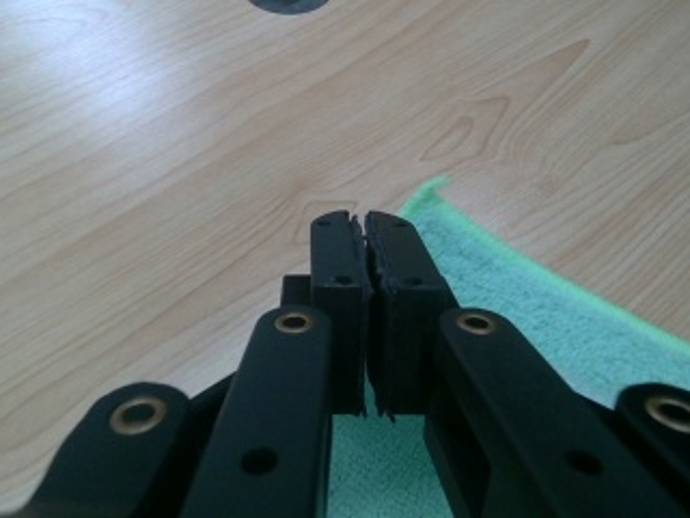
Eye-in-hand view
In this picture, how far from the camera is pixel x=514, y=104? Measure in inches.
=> 8.8 inches
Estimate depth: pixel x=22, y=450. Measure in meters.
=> 0.133 meters
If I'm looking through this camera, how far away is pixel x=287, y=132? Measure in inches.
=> 8.0 inches
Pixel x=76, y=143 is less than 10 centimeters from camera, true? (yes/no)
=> no
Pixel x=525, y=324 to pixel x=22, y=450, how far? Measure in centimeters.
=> 16.5 centimeters
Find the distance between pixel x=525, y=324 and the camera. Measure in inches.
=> 6.6 inches
